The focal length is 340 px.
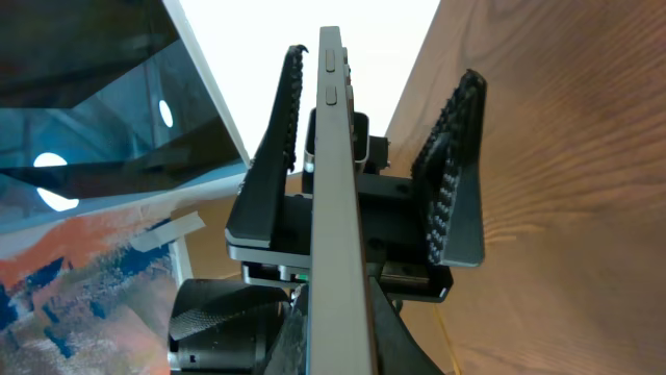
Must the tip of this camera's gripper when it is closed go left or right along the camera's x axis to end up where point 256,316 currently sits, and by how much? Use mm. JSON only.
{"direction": "left", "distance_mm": 45}

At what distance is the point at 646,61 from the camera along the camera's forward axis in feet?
0.847

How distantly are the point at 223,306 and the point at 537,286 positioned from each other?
0.427m

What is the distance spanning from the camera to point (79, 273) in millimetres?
834

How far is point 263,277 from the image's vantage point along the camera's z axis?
0.502 feet

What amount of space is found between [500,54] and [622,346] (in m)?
0.345

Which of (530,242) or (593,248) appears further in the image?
(530,242)

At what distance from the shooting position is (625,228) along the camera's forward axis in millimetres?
309

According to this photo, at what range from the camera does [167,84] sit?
0.568 metres

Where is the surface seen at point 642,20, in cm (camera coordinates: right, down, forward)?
(23.7, -12.5, 25.4)

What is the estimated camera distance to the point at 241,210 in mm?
135

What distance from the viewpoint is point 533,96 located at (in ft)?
1.228

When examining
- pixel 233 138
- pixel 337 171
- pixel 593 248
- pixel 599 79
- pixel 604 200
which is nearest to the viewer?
pixel 337 171

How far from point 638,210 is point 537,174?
0.372 ft

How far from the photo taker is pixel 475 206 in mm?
134

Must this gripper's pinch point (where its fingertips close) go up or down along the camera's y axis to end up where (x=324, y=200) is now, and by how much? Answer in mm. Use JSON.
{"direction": "up", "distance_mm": 31}

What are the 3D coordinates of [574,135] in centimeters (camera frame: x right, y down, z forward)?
(24.6, -5.0, 33.6)

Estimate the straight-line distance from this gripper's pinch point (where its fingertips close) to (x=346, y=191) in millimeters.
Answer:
34

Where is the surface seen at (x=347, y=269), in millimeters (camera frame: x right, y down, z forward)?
(4, 19, 75)

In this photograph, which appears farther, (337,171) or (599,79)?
(599,79)

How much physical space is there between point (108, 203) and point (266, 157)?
963 millimetres

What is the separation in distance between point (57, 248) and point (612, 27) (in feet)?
3.693

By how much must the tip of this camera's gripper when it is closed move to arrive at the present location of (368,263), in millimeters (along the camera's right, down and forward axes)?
(17, -2, 51)

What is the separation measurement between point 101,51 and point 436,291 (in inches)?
21.64

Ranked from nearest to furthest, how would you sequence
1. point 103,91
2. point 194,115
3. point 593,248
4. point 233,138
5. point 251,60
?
point 593,248
point 251,60
point 103,91
point 194,115
point 233,138

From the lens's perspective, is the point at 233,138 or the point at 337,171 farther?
the point at 233,138

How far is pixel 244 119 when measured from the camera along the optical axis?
64.8 centimetres
